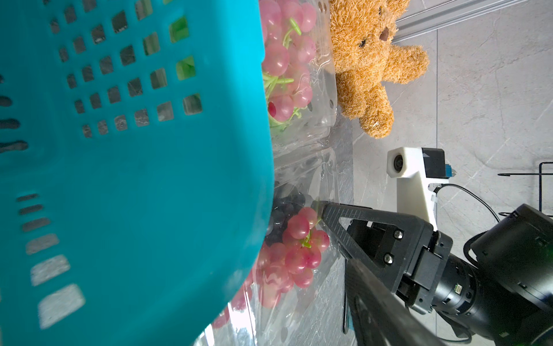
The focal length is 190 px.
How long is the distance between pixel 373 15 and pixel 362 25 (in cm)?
1.9

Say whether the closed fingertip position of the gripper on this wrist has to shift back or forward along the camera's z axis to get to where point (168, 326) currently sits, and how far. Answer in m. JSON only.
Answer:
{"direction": "back", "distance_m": 0.043}

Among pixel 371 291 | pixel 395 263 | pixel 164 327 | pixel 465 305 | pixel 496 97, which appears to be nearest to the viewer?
pixel 164 327

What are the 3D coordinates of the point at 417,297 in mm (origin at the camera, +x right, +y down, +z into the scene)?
(113, 98, 153)

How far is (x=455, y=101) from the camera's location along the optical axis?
0.431m

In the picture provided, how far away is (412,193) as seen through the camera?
0.662 feet

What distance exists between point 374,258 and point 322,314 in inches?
10.39

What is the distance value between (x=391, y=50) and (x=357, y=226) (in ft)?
1.213

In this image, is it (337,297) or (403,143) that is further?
(403,143)

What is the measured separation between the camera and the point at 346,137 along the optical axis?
0.466 m

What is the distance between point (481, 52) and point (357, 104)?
1.013 ft

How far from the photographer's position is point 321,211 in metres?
0.189

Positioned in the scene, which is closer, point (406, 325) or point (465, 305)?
point (406, 325)

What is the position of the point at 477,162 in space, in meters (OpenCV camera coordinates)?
(0.441, -0.006, 0.422)

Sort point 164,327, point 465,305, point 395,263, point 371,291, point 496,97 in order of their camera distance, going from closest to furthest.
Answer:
point 164,327 → point 371,291 → point 395,263 → point 465,305 → point 496,97

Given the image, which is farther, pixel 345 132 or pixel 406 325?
pixel 345 132

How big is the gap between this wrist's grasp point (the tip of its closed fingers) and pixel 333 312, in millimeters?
400

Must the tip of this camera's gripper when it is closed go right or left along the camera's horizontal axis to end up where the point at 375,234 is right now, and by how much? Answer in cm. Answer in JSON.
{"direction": "right", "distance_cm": 9.0}

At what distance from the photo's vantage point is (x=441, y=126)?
1.478 ft

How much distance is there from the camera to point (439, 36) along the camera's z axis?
43.3 centimetres

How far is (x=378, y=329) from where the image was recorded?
0.071 m

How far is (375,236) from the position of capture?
17.4 cm

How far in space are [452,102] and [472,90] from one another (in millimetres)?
36

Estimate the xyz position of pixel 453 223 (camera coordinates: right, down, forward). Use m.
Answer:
(0.422, 0.129, 0.457)

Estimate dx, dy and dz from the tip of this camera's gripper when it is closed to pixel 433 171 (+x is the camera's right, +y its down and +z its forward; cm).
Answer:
(16.1, -4.5, 10.2)

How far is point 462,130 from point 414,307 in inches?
17.64

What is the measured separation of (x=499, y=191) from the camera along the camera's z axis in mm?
406
